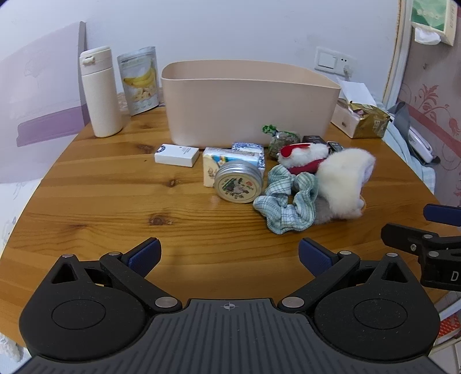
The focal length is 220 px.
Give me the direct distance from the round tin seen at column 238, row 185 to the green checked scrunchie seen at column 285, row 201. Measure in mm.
approximately 54 millimeters

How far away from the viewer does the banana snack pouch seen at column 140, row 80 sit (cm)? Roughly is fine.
approximately 42 centimeters

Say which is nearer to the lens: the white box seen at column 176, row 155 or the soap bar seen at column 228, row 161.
the soap bar

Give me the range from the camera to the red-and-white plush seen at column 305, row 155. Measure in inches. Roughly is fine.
approximately 10 inches

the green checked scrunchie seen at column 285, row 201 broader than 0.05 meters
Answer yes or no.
yes

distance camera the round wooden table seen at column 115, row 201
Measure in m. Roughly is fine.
approximately 0.25 meters

